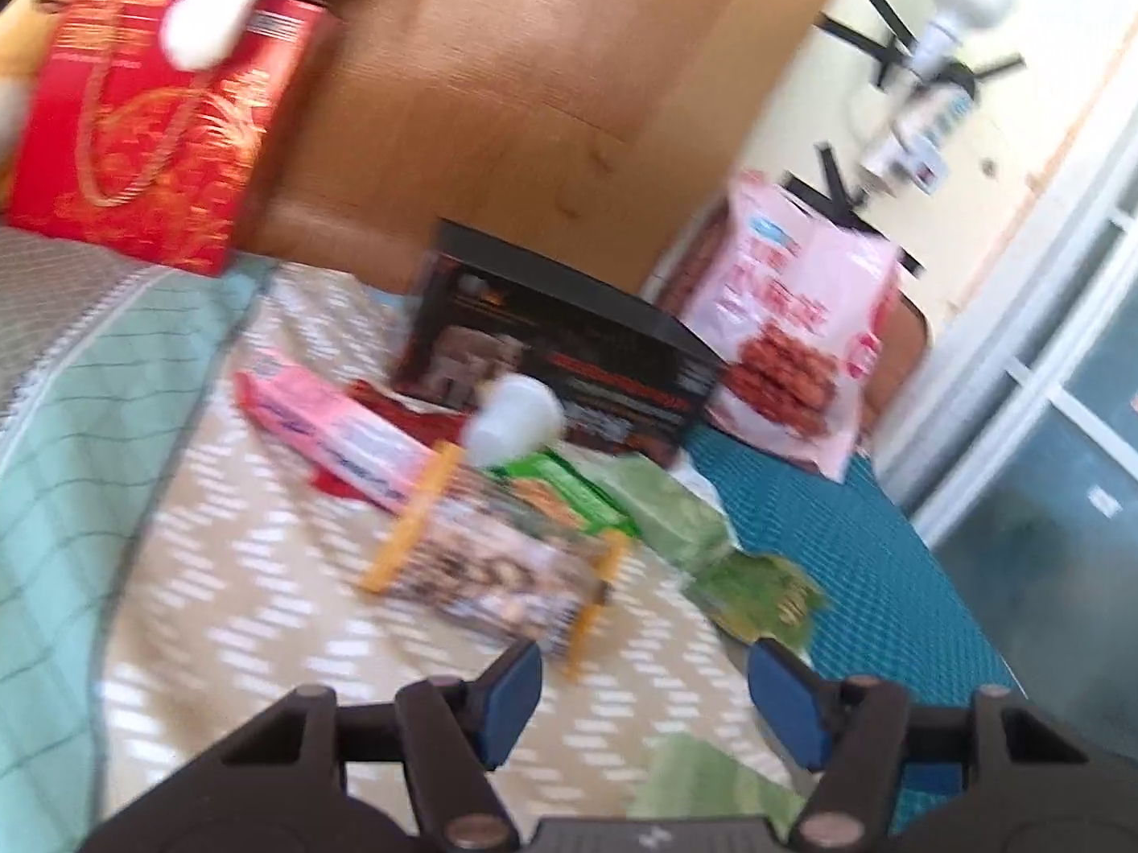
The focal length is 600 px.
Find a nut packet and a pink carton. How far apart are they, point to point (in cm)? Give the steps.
Nut packet: at (467, 549), depth ≈ 21.3 cm
Pink carton: at (287, 400), depth ≈ 21.4 cm
Difference across the image ≈ 10.4 cm
Depth difference = 21.4 − 21.3 = 0.1 cm
Total distance = √(difference across the image² + depth difference²) = √(10.4² + 0.1²) = 10.4 cm
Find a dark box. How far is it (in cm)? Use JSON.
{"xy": [632, 378], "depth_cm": 36.3}
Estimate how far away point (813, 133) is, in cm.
49.2
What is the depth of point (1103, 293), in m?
0.529
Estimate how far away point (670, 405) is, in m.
0.385
